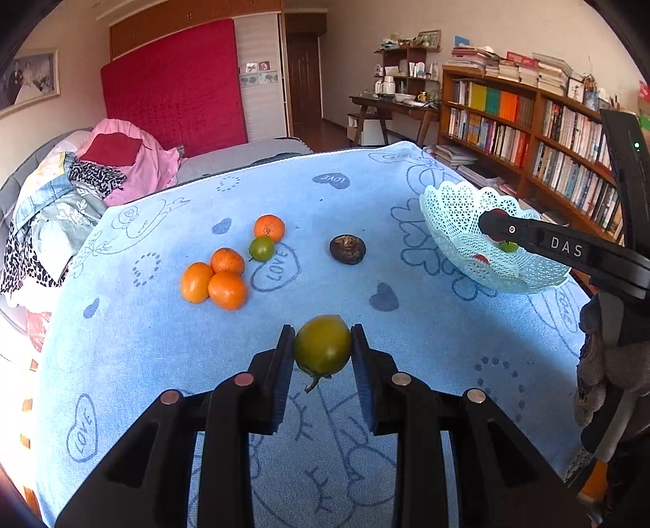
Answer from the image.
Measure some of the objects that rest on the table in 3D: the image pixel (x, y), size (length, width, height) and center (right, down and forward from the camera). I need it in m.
- orange fruit: [228, 290], [0.038, 0.028, 0.031], [-0.095, 0.030, 0.236] m
- orange fruit: [195, 281], [0.036, 0.030, 0.032], [-0.135, 0.023, 0.241] m
- dark brown dried fruit: [349, 249], [0.038, 0.026, 0.023], [0.026, -0.014, 0.285] m

